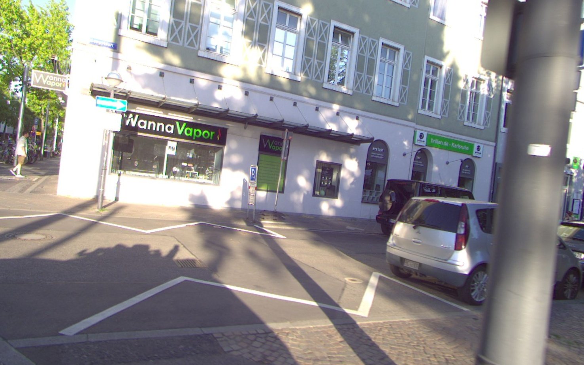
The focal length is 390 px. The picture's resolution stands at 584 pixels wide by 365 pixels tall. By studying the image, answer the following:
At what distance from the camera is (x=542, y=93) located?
2.12m

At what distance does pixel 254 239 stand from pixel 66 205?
17.6ft

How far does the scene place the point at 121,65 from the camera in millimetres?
12231

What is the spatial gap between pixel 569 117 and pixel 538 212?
1.61ft

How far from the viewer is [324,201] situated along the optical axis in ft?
53.9

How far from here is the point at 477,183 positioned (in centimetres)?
2135

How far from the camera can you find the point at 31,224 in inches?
300

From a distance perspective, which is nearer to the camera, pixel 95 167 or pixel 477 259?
pixel 477 259

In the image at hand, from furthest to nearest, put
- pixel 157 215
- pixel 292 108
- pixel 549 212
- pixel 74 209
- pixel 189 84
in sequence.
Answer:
pixel 292 108
pixel 189 84
pixel 157 215
pixel 74 209
pixel 549 212

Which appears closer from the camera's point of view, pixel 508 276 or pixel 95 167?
pixel 508 276

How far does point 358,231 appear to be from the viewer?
1404 centimetres

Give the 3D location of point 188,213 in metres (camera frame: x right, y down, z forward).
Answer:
(-3.30, 0.93, 12.18)

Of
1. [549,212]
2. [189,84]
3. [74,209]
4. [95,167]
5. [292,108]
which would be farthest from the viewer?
[292,108]

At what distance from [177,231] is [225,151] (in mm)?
5462

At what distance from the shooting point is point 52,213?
9.15m

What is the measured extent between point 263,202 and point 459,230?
9726 mm

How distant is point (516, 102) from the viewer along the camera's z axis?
85.0 inches

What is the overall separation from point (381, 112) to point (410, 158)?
2.70 metres

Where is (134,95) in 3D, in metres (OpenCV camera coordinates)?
(-4.72, -2.50, 11.35)

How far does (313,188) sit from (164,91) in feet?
22.5

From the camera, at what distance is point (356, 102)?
55.5 feet

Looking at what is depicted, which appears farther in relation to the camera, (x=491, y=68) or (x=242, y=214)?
(x=242, y=214)

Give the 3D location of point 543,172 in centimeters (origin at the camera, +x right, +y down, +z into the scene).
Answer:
(129, -5, 210)
